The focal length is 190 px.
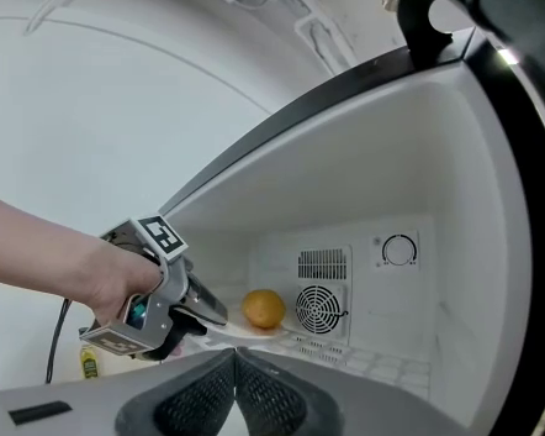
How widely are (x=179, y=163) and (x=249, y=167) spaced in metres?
0.619

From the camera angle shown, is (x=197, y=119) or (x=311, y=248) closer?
(x=311, y=248)

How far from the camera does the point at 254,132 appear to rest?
0.134m

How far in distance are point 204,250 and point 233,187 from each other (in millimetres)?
197

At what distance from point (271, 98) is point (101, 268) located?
146.2 centimetres

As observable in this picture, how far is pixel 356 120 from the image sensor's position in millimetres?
93

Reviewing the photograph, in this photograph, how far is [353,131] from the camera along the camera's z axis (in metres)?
0.100

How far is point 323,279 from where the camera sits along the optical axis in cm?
28.8

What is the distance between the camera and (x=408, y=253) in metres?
0.216

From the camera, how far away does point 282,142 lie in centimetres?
11.7

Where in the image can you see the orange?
[264,309]

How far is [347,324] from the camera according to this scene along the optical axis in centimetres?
24.2

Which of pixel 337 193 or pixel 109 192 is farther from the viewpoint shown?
pixel 109 192

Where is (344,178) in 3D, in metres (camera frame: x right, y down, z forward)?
(0.057, -0.032, 0.149)

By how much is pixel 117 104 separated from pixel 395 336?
0.923 meters

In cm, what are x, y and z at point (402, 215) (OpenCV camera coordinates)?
(16.8, -0.8, 22.6)

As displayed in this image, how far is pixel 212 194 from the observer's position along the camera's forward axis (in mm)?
184
